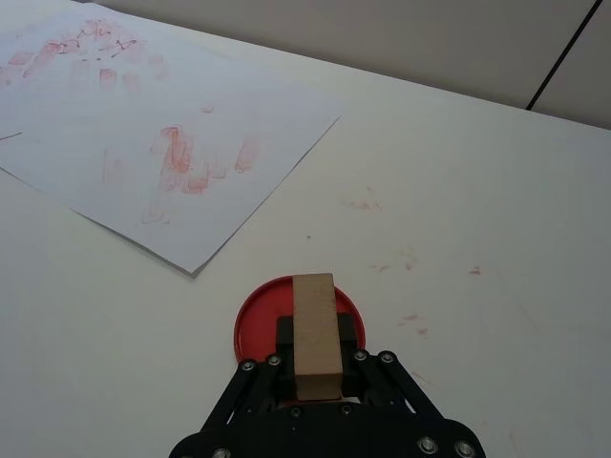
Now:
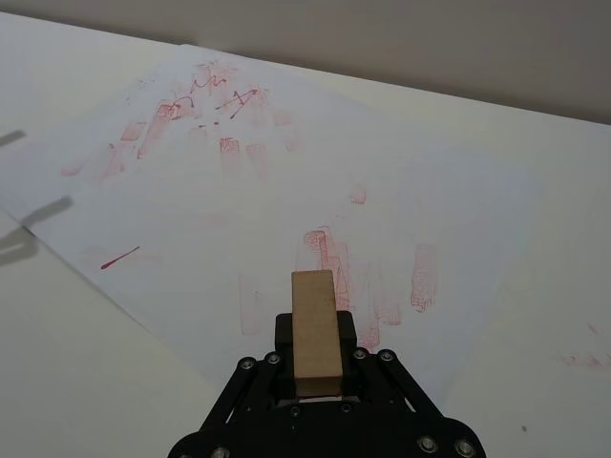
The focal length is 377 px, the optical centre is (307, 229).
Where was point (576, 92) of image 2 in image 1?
[377, 57]
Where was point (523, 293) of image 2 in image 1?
[316, 164]
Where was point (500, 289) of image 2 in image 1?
[300, 162]
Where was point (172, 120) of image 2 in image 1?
[58, 54]
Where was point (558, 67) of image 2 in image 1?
[362, 38]
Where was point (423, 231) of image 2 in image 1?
[251, 129]
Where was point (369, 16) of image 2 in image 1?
out of view
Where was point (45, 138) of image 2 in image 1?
out of view
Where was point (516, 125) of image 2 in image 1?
[330, 73]
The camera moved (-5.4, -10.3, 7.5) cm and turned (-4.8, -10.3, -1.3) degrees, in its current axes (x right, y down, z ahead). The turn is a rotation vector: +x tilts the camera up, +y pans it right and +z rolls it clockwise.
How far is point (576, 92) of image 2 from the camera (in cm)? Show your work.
Same point in image 1: (377, 57)
Lens distortion: small
Without the rotation = (377, 57) rotated by (4.8, 10.3, 1.3) degrees = (460, 9)
Parallax in x = 460 - 576 = -116 px
Pixels from centre = 460 - 307 = 153 px
Depth = (focal length * move right - pixels from centre * move ahead) / parallax = (377 * (-5.4) - 153 * 7.5) / (-116) = (-2035.8 - 1147.5) / (-116) = -3183.3 / (-116) = 27.4 cm
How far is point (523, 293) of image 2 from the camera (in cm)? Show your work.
Same point in image 1: (316, 164)
Lens distortion: small
Without the rotation = (316, 164) rotated by (4.8, 10.3, 1.3) degrees = (388, 130)
Parallax in y = 130 - 293 = -163 px
Pixels from centre = 130 - 229 = -99 px
Depth = (focal length * move down - pixels from centre * move ahead) / parallax = (377 * (-10.3) - (-99) * 7.5) / (-163) = (-3883.1 - (-742.5)) / (-163) = -3140.6 / (-163) = 19.3 cm
